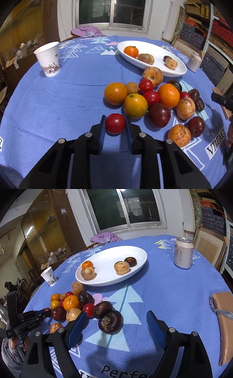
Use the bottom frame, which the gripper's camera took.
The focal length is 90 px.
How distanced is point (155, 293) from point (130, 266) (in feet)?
0.436

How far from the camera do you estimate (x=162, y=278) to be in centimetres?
22.0

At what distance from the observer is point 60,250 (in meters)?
1.389

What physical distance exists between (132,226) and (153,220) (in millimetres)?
360

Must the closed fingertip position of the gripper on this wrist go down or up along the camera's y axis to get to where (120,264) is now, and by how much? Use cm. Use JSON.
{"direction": "up", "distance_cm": 10.4}

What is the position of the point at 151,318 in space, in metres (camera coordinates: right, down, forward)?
(0.041, 0.037, 0.098)

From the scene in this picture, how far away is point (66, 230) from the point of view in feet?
3.094

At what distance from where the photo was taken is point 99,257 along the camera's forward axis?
388mm

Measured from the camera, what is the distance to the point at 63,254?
48.70 inches

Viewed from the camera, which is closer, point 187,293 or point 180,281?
point 187,293

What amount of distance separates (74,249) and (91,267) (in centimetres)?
118.0

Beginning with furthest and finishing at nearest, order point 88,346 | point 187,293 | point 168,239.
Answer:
point 168,239
point 187,293
point 88,346

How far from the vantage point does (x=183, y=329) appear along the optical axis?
11.2 cm

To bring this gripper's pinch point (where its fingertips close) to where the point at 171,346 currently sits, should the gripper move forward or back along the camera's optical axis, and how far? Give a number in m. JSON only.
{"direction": "back", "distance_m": 0.080}

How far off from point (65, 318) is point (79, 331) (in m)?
0.156

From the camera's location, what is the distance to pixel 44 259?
140.3cm

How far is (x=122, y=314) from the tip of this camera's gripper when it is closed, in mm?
52

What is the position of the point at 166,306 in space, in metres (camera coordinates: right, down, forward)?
(0.099, 0.036, 0.160)

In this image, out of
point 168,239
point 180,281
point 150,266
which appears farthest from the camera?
point 168,239

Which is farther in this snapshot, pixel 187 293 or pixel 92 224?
pixel 92 224

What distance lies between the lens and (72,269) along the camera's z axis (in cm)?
44.3

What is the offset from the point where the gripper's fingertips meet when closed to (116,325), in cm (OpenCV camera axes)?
(-0.2, 2.7, 1.3)

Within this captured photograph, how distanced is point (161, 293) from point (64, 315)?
244 millimetres

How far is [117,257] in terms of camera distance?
14.39 inches

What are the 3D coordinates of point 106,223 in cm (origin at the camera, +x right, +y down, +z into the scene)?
(-17.4, -110.3, 124.0)

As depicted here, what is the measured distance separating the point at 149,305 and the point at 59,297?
260mm

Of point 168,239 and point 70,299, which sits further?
point 168,239
